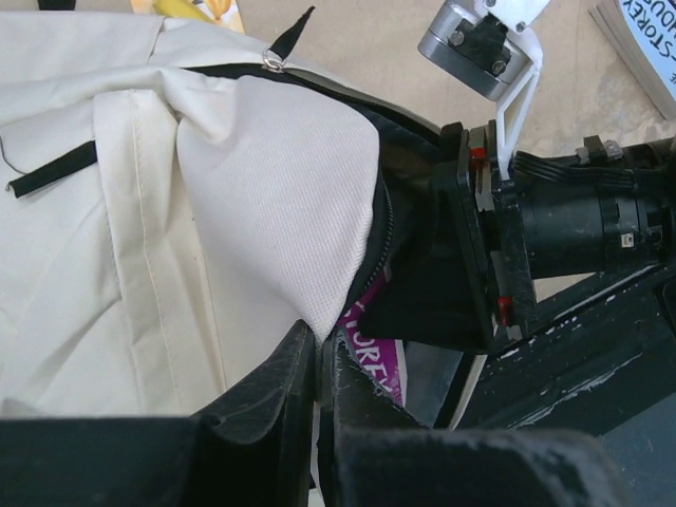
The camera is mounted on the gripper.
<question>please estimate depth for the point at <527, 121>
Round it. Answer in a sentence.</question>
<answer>Looking through the camera, the point at <527, 121> is about 40 cm away.</answer>
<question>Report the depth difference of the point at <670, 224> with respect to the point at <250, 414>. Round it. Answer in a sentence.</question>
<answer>The extra depth of the point at <670, 224> over the point at <250, 414> is 10 cm.</answer>
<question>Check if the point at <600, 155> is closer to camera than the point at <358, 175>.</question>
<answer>No.</answer>
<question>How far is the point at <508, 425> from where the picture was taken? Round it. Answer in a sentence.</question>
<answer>The depth at the point at <508, 425> is 40 cm.</answer>
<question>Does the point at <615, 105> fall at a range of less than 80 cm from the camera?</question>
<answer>Yes.</answer>
